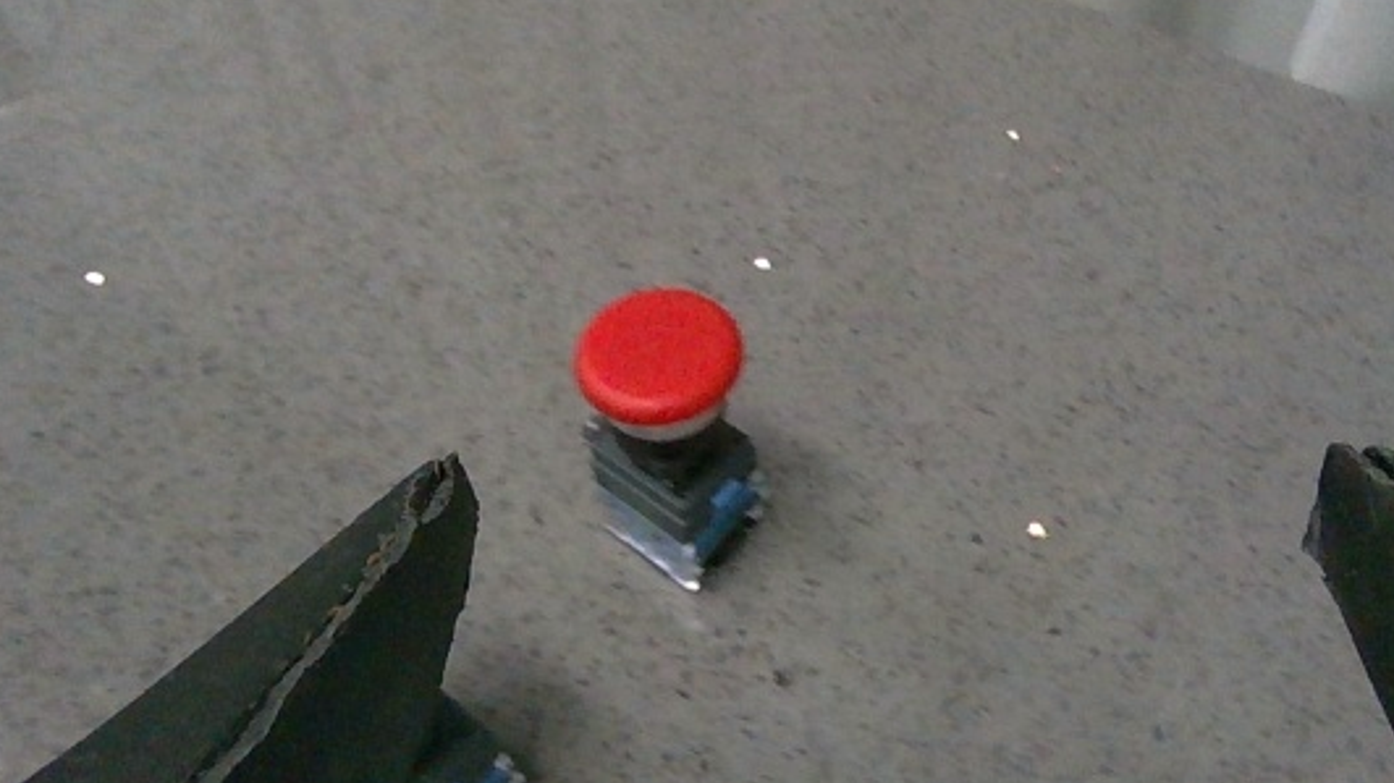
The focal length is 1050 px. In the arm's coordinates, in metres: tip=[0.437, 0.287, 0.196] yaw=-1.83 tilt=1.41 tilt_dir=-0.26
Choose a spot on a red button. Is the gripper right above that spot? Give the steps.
Red button: pixel (656, 360)
Where the gripper would land: below the picture
Offset right in the picture ≈ -0.037 m
Offset up in the picture ≈ 0.097 m
Picture right, in the arm's axes = (cos(yaw), sin(yaw)) = (cos(-1.83), sin(-1.83)) = (-0.256, -0.967)
Picture up, in the arm's axes = (-sin(yaw), cos(yaw)) = (0.967, -0.256)
Move = offset right · picture right + offset up · picture up = -0.037 · (-0.256, -0.967) + 0.097 · (0.967, -0.256) = (0.103, 0.011) m
Target = tip + move = (0.437, 0.287) + (0.103, 0.011) = (0.540, 0.298) m
Distance to move = √(0.103² + 0.011²) = 0.104 m
Lined up (within 0.02 m)? 0.104 ≥ 0.02, so no
